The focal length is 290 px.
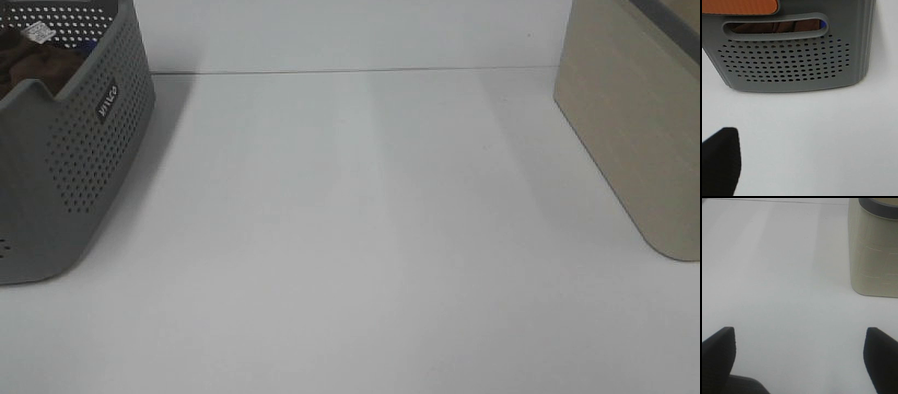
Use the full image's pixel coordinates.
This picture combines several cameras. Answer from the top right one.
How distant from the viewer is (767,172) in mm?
386

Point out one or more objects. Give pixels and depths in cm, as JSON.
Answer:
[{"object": "grey perforated basket", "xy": [791, 57], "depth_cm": 37.8}]

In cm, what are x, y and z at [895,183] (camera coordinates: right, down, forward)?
(11.5, 10.4, 35.3)

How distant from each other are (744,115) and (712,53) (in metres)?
0.104

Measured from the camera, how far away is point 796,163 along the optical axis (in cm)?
38.7

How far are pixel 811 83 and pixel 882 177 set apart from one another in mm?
161

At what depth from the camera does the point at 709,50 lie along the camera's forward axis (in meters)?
0.385

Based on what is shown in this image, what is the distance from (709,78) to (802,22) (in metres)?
0.209

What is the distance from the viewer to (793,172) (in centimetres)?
38.0

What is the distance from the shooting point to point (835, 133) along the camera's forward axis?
0.403m

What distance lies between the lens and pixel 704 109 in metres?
0.456

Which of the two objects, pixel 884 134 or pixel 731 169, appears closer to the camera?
pixel 731 169

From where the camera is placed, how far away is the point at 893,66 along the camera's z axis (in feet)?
1.487

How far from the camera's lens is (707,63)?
1.677ft

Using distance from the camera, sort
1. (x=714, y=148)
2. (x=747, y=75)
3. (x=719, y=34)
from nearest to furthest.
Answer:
(x=714, y=148) < (x=719, y=34) < (x=747, y=75)

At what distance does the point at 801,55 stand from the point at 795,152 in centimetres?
12.9

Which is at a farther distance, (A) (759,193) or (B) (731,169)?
(A) (759,193)

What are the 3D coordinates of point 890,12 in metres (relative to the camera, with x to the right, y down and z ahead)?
(0.172, -0.163, 0.528)
